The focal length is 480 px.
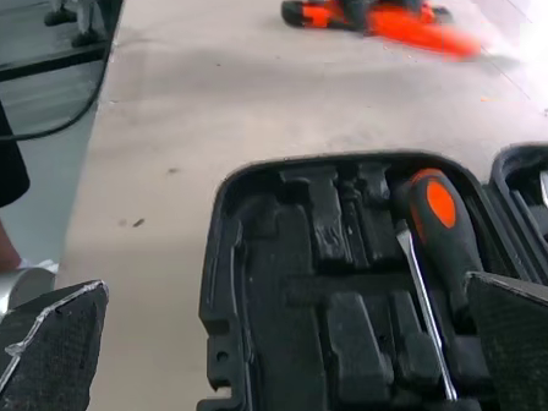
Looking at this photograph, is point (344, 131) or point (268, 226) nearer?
point (268, 226)

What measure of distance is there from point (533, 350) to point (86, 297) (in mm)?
77

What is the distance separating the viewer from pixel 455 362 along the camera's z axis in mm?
193

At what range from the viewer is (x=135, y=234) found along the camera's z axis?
27.4 centimetres

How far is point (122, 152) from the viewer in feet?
1.084

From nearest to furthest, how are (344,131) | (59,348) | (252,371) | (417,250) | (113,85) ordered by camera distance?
(59,348) < (252,371) < (417,250) < (344,131) < (113,85)

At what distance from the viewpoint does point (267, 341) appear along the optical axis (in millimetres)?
206

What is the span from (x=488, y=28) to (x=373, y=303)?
1.032ft

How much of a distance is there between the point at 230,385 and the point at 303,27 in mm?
358

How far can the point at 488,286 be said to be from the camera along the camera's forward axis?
9.3 centimetres

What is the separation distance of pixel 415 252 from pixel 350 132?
0.393 feet

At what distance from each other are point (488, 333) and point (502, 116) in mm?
277

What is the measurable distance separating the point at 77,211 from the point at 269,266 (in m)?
0.133

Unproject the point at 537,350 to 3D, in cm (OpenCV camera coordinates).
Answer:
(4.1, 2.3, 7.7)

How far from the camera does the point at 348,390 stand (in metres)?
0.184

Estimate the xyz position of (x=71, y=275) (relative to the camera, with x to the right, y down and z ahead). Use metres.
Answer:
(-0.110, 0.038, 0.253)

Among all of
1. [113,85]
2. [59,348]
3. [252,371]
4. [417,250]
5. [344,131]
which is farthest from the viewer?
[113,85]

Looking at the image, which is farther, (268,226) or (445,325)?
(268,226)

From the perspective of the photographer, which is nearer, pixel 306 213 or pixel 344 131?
pixel 306 213

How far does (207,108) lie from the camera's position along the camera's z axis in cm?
36.2

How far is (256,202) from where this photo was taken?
26.7 cm

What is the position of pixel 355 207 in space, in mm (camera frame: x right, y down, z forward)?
(42, 1, 256)

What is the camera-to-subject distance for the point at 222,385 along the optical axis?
0.592ft
